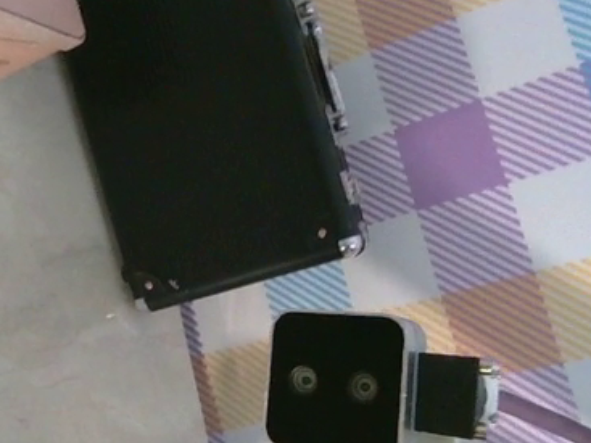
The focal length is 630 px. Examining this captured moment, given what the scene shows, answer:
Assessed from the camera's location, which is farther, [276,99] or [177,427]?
[177,427]

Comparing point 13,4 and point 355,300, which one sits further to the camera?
point 355,300

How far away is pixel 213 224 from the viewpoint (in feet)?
1.716

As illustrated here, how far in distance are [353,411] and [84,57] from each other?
1.537 ft

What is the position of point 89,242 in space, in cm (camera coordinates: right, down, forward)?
(-17.6, 1.8, 52.5)

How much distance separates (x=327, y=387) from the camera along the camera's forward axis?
0.181 m

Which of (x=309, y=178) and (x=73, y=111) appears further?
(x=73, y=111)

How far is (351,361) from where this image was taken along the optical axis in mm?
181

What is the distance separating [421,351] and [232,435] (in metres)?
0.552

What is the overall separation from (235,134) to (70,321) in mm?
198

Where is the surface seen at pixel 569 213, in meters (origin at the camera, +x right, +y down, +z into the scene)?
(0.252, -0.006, 0.620)

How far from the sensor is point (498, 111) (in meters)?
0.650

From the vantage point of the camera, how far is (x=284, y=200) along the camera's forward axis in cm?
50.5

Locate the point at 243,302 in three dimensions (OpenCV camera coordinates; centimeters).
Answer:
(-5.8, 9.0, 70.2)

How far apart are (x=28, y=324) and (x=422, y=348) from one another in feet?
1.063

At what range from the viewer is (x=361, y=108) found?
690 mm

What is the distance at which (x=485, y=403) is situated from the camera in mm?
181

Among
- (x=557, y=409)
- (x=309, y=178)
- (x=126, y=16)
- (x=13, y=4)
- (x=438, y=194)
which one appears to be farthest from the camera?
(x=438, y=194)

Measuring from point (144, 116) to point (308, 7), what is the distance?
0.160m

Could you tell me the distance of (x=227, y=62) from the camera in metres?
0.514

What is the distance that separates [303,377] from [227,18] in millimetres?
393

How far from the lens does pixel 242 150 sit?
0.513 meters

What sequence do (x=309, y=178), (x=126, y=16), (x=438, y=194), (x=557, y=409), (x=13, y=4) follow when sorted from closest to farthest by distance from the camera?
(x=13, y=4)
(x=309, y=178)
(x=126, y=16)
(x=557, y=409)
(x=438, y=194)
